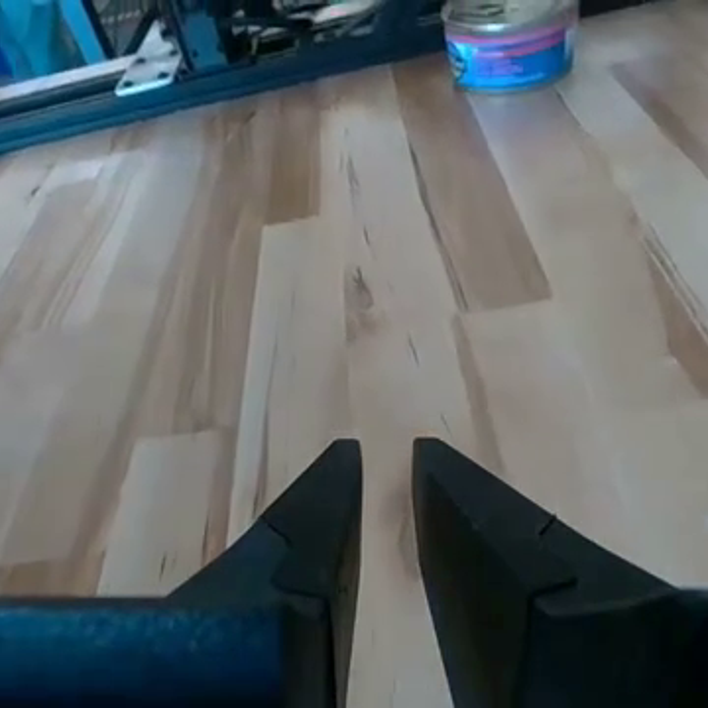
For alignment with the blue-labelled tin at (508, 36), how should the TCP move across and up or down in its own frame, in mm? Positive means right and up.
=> +95, +109
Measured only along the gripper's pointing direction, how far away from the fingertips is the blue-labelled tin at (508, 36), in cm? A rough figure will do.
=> 34
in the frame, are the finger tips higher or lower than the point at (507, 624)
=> higher
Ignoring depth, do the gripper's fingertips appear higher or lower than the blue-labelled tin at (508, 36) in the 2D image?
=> lower
